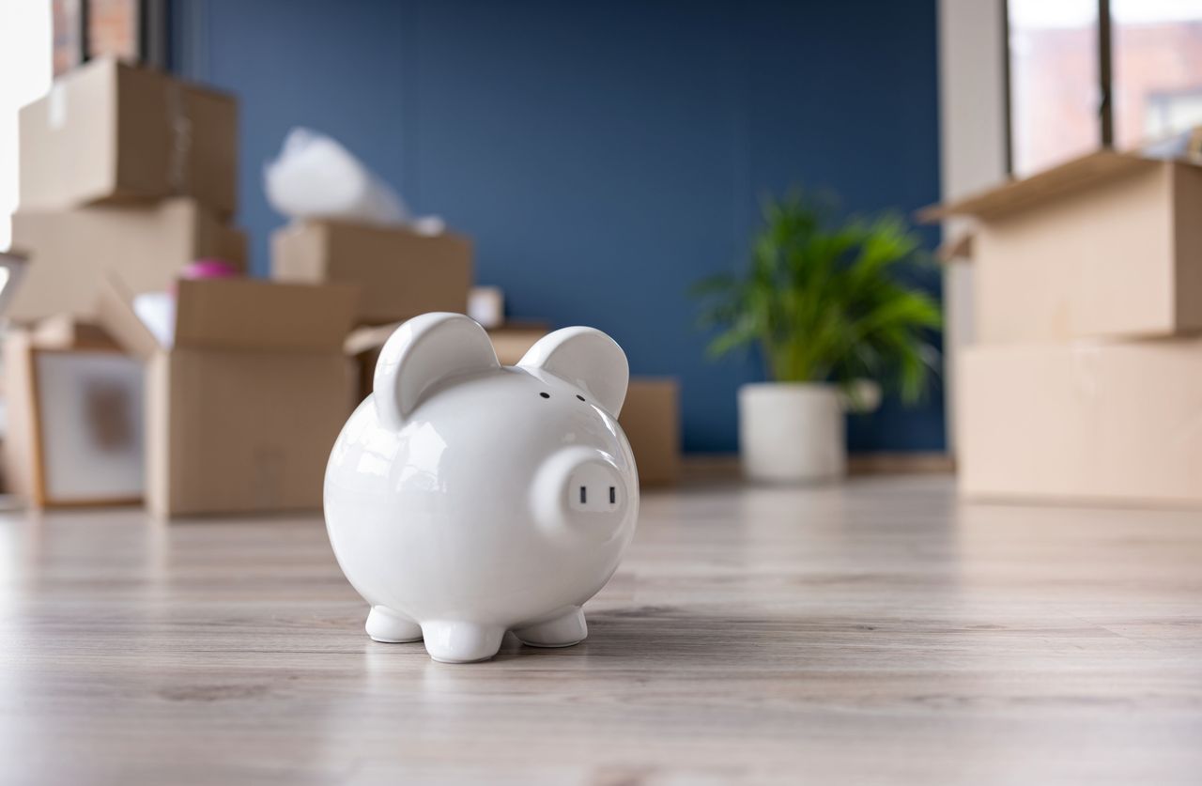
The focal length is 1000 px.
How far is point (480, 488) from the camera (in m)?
0.689
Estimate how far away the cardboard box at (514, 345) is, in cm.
265.9
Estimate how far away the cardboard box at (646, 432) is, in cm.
285.4
